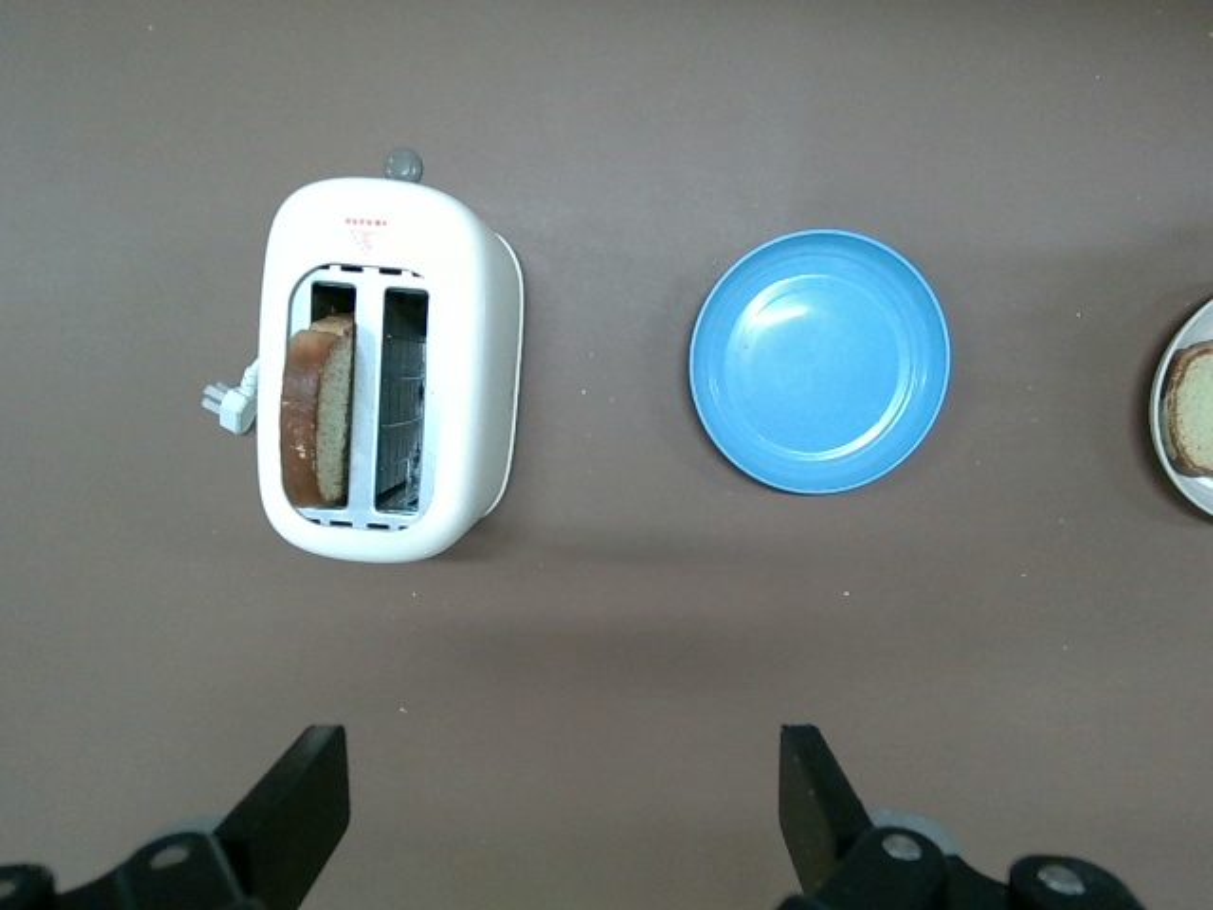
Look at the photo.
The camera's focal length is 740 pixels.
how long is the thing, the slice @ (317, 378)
roughly 10.1cm
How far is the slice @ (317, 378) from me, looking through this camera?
roughly 37.4cm
